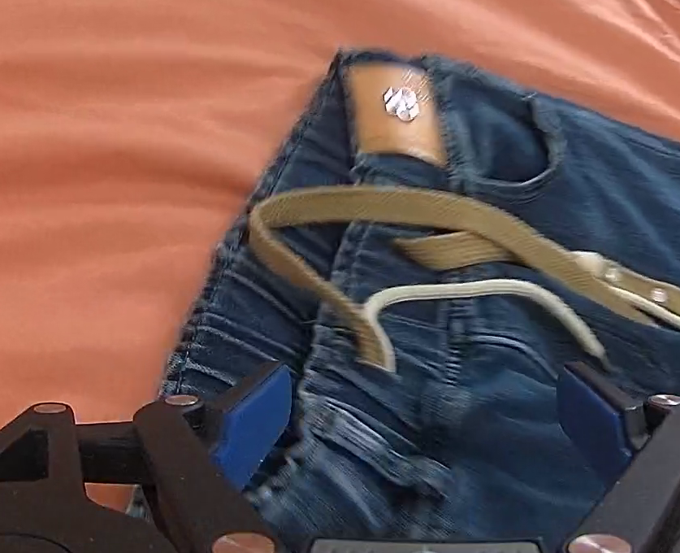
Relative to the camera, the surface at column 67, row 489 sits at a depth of 3 inches.
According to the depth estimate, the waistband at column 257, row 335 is 9 inches from the camera.
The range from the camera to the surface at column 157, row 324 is 9 inches.
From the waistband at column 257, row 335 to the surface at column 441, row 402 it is 3 inches.
